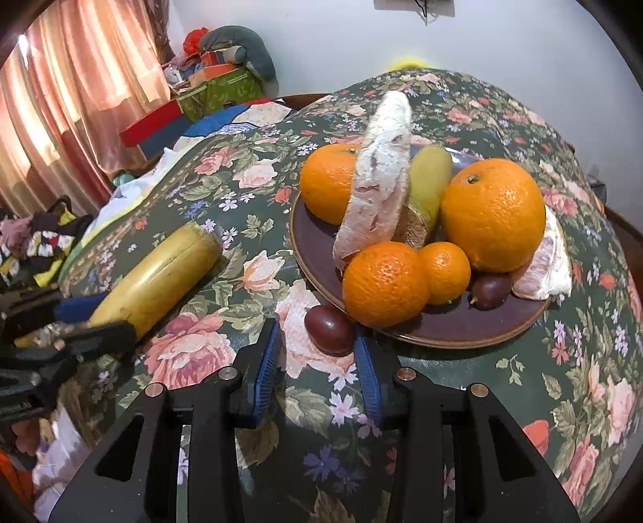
Give the depth of the surface at (371, 194) relative to the camera.
9.2 cm

Camera-to-surface at (164, 192) range?
29.1 cm

Along the viewing direction, how far away is the surface at (136, 100)?
101.4 cm

how far away is the surface at (168, 106) from the camera in this shot
76.1 cm

Tell me how far into the scene the surface at (369, 190) sits, measured from the camera.
9.1 cm

How far does the surface at (183, 261) sit from the surface at (369, 190)?
11.2 cm

Kindly provide the distance between the surface at (229, 190) and the surface at (371, 194).
17.1 cm

